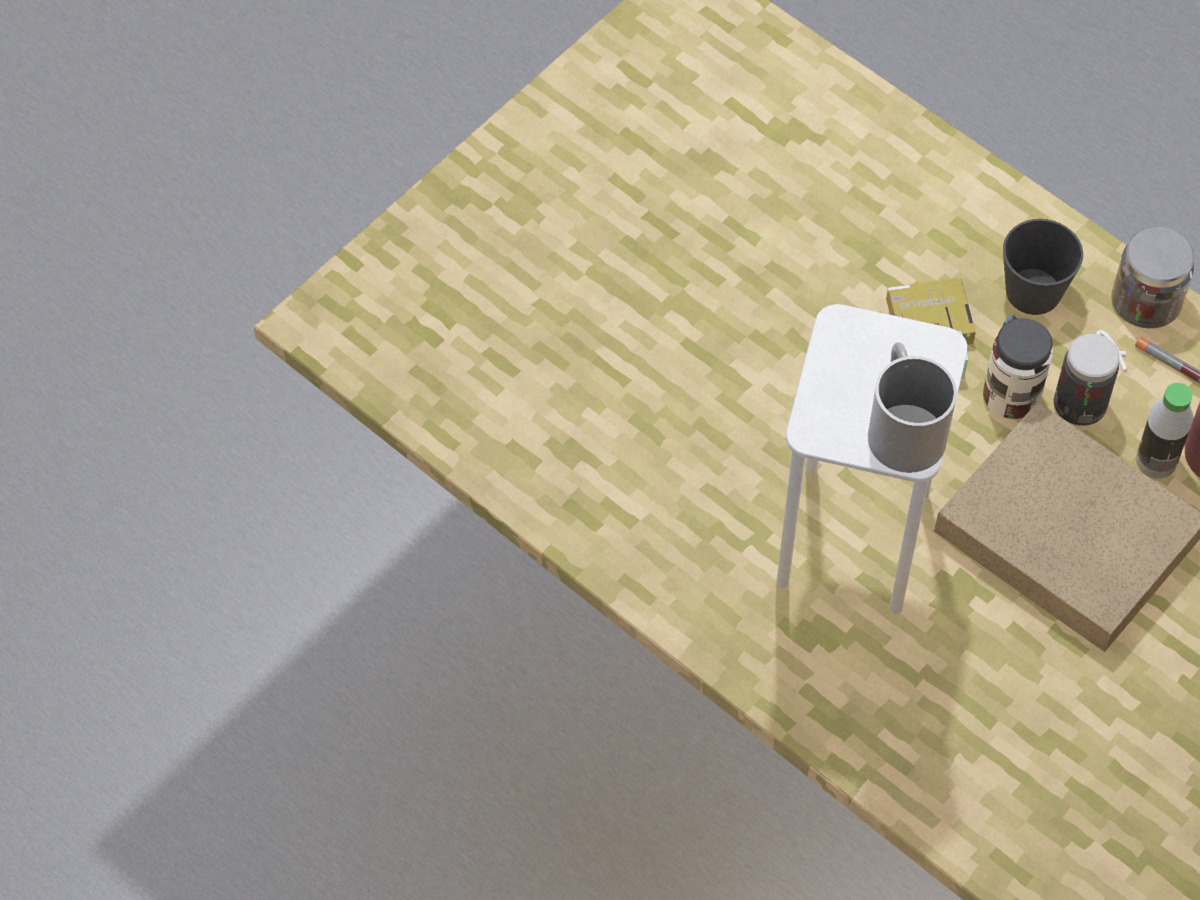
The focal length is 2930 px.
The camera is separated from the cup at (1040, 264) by 3.4 m.
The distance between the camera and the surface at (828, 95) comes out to 3.5 m.
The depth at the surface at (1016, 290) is 3.3 m.
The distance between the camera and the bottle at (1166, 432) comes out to 3.2 m.
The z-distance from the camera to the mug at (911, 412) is 2.9 m.
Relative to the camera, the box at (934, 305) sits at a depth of 3.3 m.
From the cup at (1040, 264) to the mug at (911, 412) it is 0.5 m.
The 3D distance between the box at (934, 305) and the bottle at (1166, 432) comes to 0.3 m.
